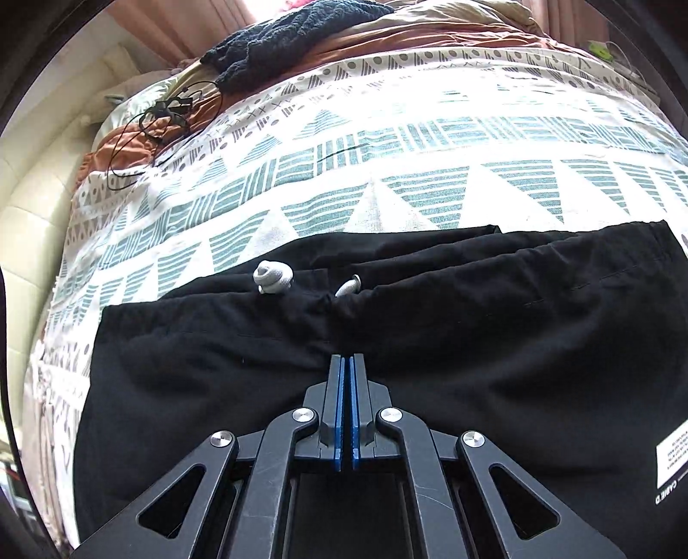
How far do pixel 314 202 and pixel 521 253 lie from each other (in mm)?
144

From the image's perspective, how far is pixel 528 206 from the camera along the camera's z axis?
0.441 ft

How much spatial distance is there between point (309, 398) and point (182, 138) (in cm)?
64.2

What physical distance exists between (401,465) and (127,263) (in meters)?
0.39

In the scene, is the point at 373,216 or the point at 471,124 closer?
the point at 373,216

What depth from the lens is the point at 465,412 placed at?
86mm

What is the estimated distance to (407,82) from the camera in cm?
26.5

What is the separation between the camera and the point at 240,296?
0.428 ft

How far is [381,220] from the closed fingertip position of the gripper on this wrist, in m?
0.09

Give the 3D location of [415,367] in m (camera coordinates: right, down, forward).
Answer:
(0.027, 0.028, 0.102)

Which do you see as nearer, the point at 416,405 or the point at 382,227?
the point at 416,405

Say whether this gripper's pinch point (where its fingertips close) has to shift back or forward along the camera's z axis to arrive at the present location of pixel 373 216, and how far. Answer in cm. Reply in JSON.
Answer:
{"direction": "forward", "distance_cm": 3.3}

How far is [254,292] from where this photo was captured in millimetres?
130

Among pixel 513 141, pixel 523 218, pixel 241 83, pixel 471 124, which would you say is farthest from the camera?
pixel 241 83

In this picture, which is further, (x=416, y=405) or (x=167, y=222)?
(x=167, y=222)

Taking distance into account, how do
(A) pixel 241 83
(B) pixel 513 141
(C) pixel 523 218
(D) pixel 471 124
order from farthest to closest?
(A) pixel 241 83, (D) pixel 471 124, (B) pixel 513 141, (C) pixel 523 218

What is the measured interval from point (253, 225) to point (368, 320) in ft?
0.46

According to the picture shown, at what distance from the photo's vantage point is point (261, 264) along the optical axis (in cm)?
12.1

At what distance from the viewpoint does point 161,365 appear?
0.12 meters

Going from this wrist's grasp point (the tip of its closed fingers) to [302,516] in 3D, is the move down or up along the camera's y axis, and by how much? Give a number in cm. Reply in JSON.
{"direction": "down", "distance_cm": 5.3}

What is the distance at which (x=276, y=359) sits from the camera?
11.2cm

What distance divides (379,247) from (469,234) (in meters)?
0.05

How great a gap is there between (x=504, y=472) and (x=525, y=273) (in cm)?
7.9

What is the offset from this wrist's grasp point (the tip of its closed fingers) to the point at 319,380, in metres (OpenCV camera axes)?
(-0.012, -0.002, -0.024)

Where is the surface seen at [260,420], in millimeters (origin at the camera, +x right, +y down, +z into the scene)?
(-37, 53, 100)

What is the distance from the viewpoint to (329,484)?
84mm

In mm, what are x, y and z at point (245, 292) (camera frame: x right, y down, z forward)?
(-55, -2, 137)
